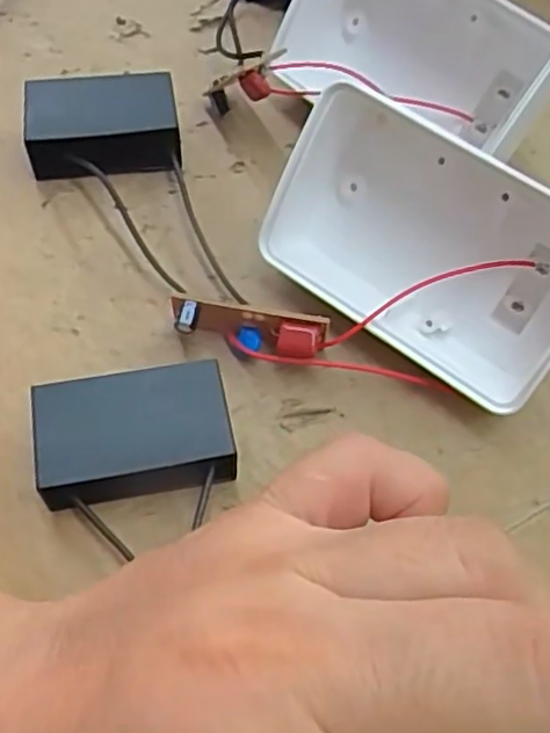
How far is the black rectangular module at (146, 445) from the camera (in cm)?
19.1
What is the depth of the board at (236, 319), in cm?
20.9
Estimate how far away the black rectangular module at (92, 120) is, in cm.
24.6
